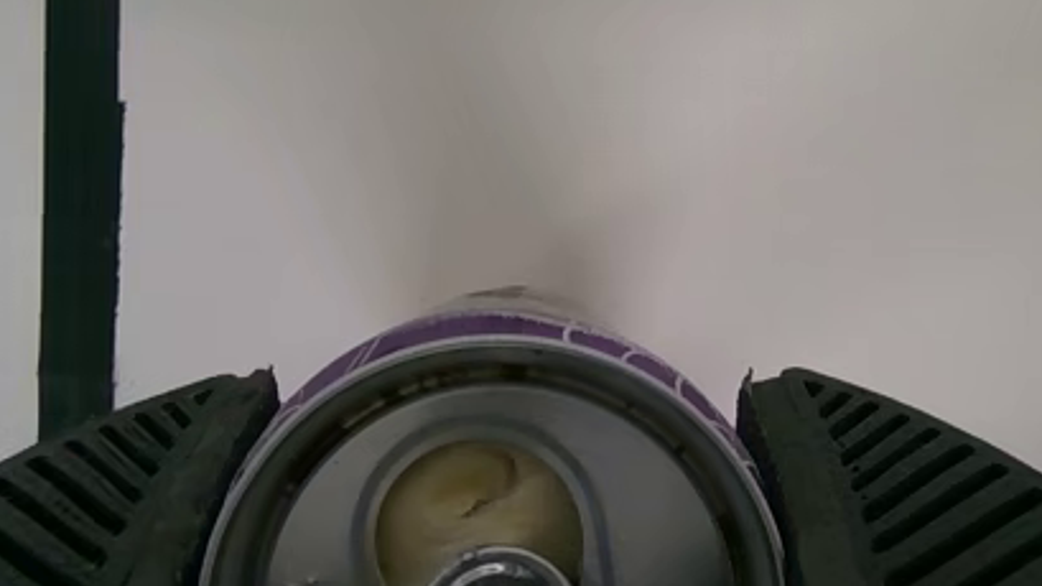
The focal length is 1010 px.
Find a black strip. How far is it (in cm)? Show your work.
Pixel: (77, 245)
Edges: (46, 80), (118, 82)
Apparent span = √((118 − 46)² + (82 − 80)²) = 72 px
Real span ≈ 1.8 cm
Depth = focal length × real span / apparent span = 1010 × 1.8 / 72 = 25.2 cm
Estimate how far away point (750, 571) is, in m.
0.096
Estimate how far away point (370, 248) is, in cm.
26.1
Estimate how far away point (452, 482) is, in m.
0.097
